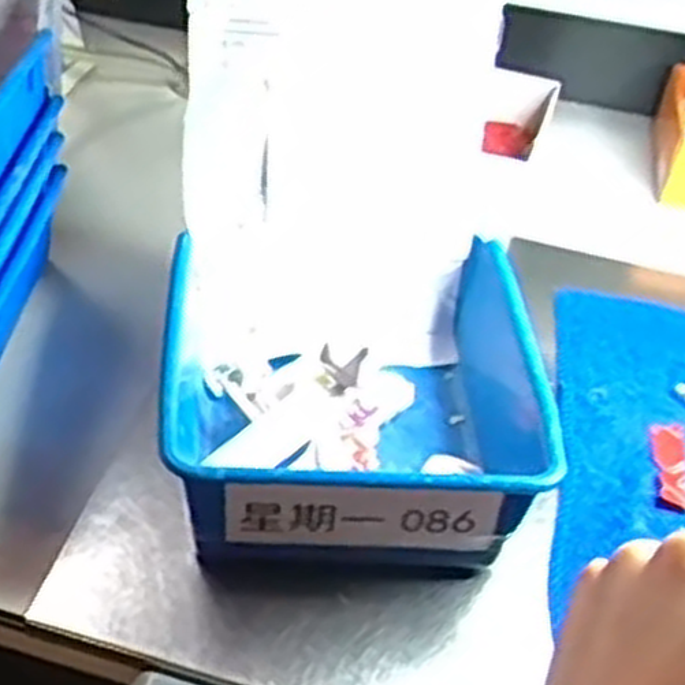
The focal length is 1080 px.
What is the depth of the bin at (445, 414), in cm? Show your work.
Opposite edges: (158, 409), (558, 409)
Physical span ≈ 18.7 cm
Span in the image = 558 − 158 = 400 px
Depth = focal length × physical span ÷ span in the image = 1080 × 18.7 ÷ 400 = 50.5 cm
